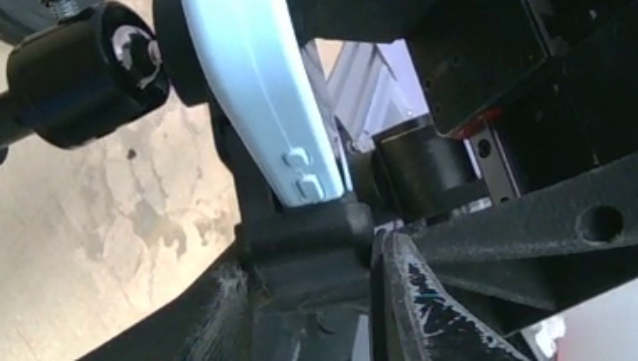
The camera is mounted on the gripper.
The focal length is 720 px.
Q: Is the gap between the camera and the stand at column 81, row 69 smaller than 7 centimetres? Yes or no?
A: no
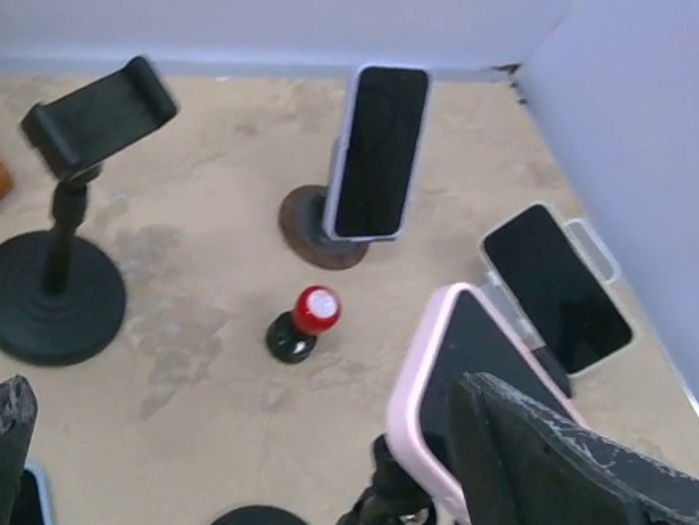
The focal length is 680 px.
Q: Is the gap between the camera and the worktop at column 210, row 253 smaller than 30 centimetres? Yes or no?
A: no
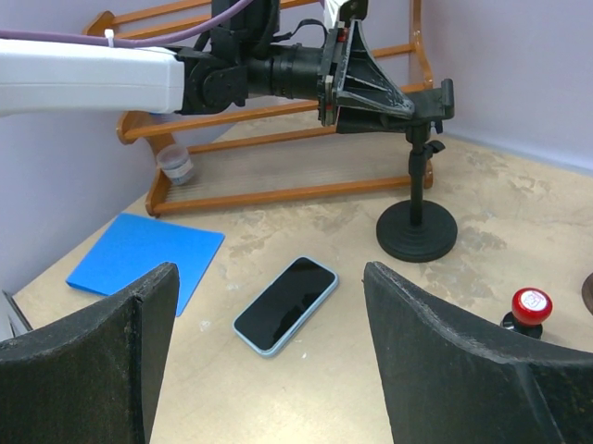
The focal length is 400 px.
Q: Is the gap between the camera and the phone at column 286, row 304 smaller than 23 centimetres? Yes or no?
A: no
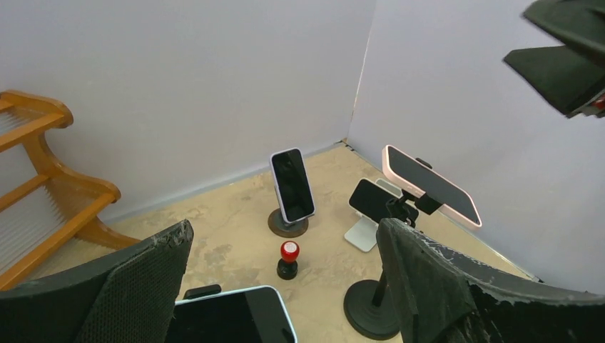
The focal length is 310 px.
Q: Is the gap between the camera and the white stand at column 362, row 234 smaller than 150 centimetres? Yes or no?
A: yes
